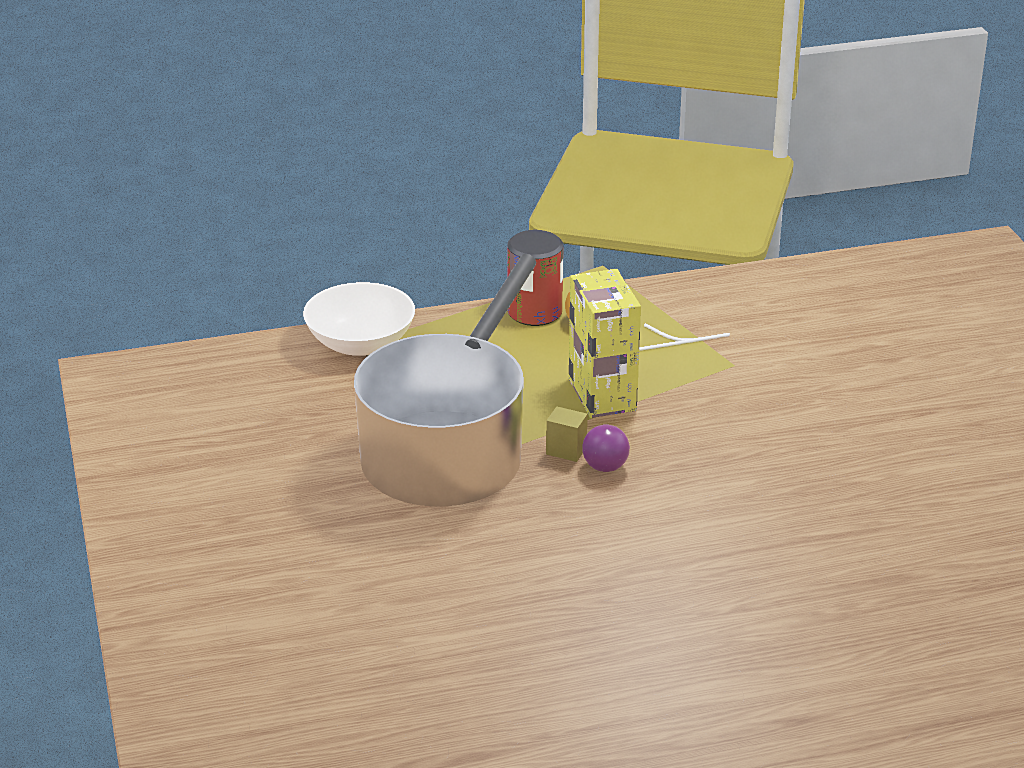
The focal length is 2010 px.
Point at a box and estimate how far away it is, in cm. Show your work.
Location: (604, 342)
Edge pixels: (605, 271), (605, 415)
Apparent size = 415 − 271 = 144 px
Physical size ≈ 17.9 cm
Distance from the camera = focal length × physical size / apparent size = 2010 × 17.9 / 144 = 249.9 cm
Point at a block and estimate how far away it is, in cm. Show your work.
Location: (566, 433)
Edge pixels: (560, 457), (570, 410)
Apparent size = √((570 − 560)² + (457 − 410)²) = 48 px
Physical size ≈ 5.9 cm
Distance from the camera = focal length × physical size / apparent size = 2010 × 5.9 / 48 = 247.1 cm
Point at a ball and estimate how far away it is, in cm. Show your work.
Location: (606, 448)
Edge pixels: (582, 448), (629, 448)
Apparent size = 629 − 582 = 47 px
Physical size ≈ 5.6 cm
Distance from the camera = focal length × physical size / apparent size = 2010 × 5.6 / 47 = 239.5 cm
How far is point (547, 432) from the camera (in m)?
2.425
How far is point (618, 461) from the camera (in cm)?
238.6
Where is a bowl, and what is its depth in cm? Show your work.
Location: (359, 317)
Edge pixels: (305, 319), (412, 319)
Apparent size = 412 − 305 = 107 px
Physical size ≈ 14.0 cm
Distance from the camera = focal length × physical size / apparent size = 2010 × 14.0 / 107 = 263.0 cm
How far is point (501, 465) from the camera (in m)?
2.365
